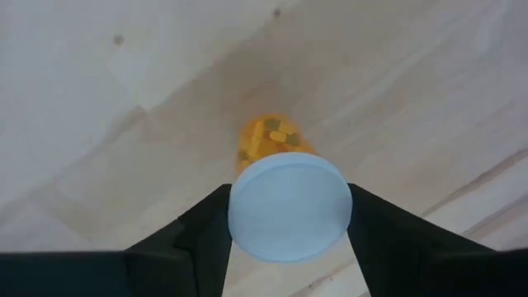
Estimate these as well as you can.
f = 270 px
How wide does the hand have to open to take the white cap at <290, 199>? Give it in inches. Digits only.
1.7

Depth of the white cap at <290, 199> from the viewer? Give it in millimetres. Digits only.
91

